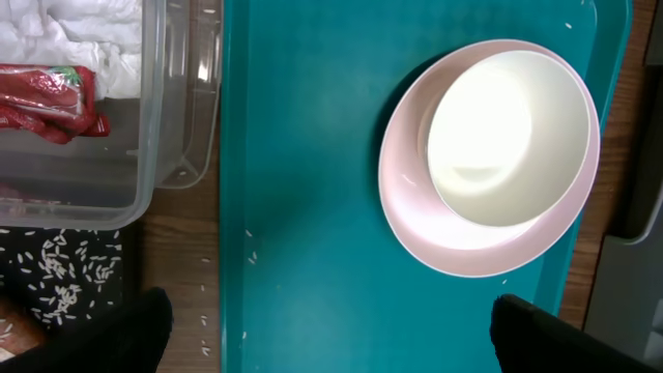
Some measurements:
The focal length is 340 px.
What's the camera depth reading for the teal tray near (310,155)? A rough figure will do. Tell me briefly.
The depth is 260 millimetres.

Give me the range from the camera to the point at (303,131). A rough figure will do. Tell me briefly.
I'd say 255 millimetres.

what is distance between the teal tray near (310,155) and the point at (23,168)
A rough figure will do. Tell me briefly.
I'd say 199 millimetres.

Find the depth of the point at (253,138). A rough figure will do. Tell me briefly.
Looks like 251 millimetres.

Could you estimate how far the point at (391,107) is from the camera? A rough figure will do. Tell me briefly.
Around 261 millimetres.

